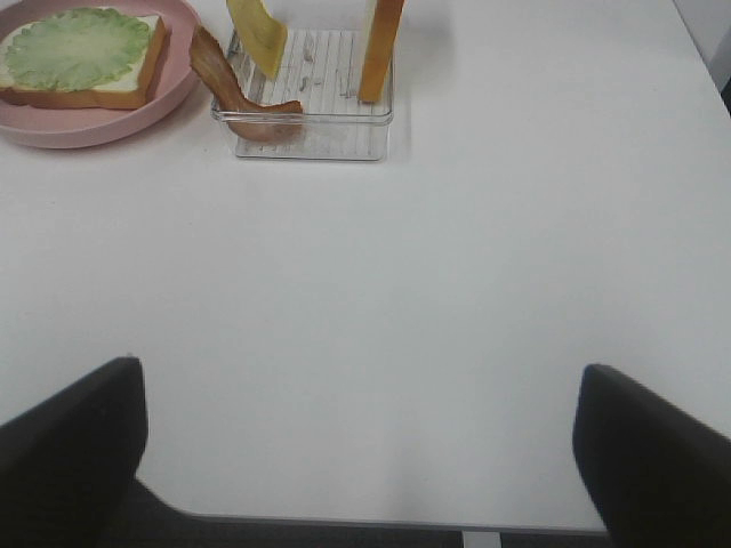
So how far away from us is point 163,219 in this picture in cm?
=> 41.5
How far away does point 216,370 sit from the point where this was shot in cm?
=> 34.9
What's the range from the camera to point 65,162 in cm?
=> 44.9
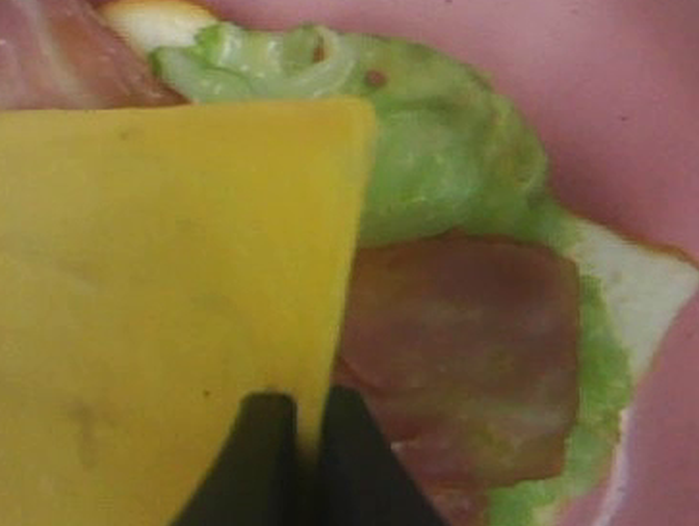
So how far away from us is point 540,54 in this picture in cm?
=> 19.3
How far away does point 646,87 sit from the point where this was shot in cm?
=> 19.1
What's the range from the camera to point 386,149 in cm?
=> 16.9
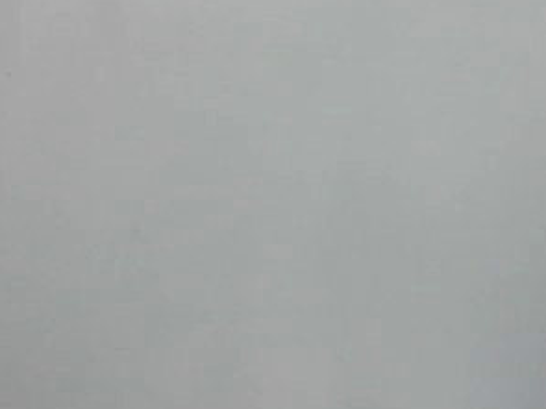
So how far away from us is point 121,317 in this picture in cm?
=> 35.4
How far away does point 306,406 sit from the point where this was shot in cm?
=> 33.5
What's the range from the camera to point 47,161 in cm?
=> 38.9
